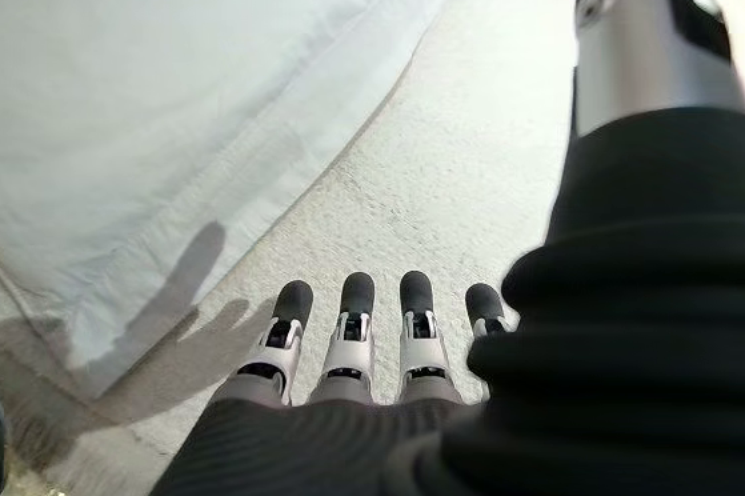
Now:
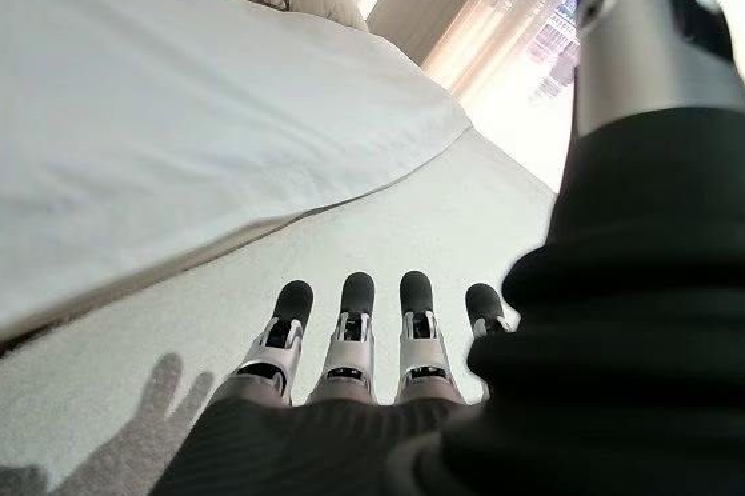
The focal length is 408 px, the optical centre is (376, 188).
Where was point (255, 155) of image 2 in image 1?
out of view
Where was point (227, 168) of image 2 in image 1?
out of view
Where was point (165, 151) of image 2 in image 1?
out of view
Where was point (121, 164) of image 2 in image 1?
out of view
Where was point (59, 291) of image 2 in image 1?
out of view
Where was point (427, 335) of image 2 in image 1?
on the gripper
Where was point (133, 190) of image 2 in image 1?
out of view
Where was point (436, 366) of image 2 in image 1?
on the gripper
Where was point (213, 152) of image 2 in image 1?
out of view
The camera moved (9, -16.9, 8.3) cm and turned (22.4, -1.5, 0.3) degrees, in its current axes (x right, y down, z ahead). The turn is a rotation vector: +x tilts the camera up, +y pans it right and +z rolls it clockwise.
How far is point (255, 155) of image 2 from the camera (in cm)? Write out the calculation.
Match in image 1: out of view, so can't triangulate
Depth by eye ≈ 39.5 cm
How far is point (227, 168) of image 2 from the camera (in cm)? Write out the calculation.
Match in image 1: out of view, so can't triangulate
Depth by eye ≈ 36.2 cm
